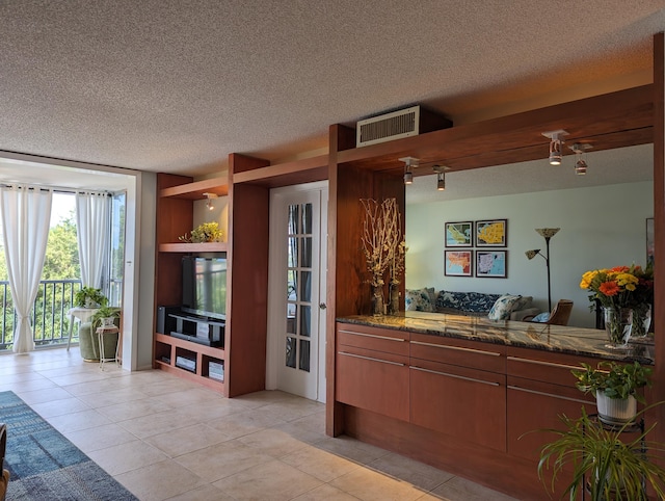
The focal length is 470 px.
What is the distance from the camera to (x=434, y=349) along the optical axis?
118 inches

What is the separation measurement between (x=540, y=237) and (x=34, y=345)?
260 inches

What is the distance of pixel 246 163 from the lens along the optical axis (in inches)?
187

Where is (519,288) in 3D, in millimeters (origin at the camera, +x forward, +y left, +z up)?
(3512, -1380, -281)

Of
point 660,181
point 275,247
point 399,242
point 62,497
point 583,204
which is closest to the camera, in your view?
point 660,181

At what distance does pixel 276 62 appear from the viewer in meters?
2.48

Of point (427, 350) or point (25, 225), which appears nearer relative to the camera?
point (427, 350)

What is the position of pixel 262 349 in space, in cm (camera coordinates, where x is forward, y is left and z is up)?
(489, 72, -102)

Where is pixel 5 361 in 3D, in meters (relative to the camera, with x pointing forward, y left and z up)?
(5.85, 4.03, -1.36)

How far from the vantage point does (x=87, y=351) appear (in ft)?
19.5

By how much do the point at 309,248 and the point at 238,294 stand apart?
0.84m

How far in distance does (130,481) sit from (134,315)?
9.93 feet

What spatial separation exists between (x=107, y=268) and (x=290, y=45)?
5.93m

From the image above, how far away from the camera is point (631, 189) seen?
2848 mm

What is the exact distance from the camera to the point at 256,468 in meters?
3.00

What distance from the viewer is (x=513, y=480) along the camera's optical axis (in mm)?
2709

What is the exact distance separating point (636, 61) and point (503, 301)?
1767mm

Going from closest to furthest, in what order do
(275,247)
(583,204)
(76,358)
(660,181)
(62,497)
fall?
1. (660,181)
2. (62,497)
3. (583,204)
4. (275,247)
5. (76,358)

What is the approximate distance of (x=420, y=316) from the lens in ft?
12.0

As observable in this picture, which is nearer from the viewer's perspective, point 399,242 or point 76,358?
point 399,242

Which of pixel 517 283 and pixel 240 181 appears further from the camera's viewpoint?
pixel 240 181

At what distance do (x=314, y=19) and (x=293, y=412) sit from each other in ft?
10.5

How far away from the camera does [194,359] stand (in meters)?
5.27
